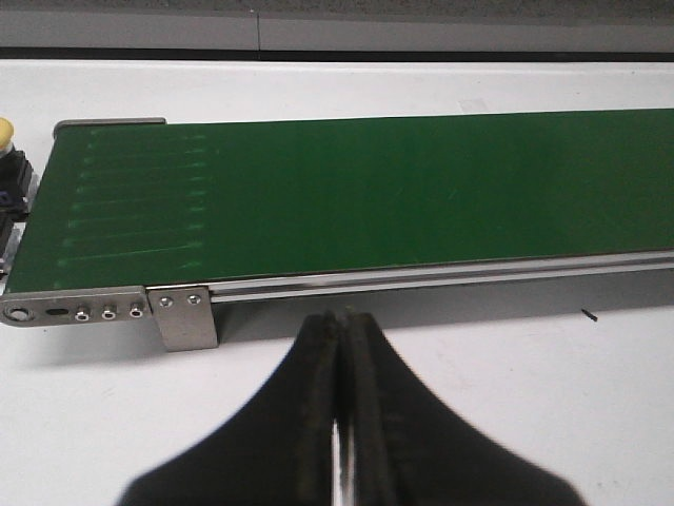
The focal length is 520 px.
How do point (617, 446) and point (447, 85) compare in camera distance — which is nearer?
point (617, 446)

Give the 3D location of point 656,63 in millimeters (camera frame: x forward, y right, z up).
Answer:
(655, 401, 209)

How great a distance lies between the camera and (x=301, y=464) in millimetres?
61

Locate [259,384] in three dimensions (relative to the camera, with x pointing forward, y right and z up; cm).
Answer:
(33.6, -5.1, -10.0)

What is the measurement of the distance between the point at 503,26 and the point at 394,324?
40.9 centimetres

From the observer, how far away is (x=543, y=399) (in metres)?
0.343

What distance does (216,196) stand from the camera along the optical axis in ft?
1.139

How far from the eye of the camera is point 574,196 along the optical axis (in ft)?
1.219

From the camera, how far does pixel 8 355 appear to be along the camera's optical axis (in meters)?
0.336

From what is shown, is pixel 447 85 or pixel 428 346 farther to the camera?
pixel 447 85

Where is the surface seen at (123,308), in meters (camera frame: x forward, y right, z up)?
(0.298, -0.123, -0.045)

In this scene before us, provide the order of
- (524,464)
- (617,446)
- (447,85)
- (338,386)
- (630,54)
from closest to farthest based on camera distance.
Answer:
1. (524,464)
2. (338,386)
3. (617,446)
4. (447,85)
5. (630,54)

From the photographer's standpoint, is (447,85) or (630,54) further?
(630,54)

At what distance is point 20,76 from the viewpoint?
21.02 inches

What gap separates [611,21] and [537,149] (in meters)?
0.316

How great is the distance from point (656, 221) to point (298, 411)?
0.365m

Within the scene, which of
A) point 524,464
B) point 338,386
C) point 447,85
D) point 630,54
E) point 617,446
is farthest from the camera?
point 630,54

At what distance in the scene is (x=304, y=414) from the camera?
7.4cm

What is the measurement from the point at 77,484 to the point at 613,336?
0.363m

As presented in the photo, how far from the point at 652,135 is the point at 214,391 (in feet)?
1.294

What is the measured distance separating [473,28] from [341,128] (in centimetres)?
29.2

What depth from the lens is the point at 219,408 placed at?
0.323m

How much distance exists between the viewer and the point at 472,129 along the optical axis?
41.6cm
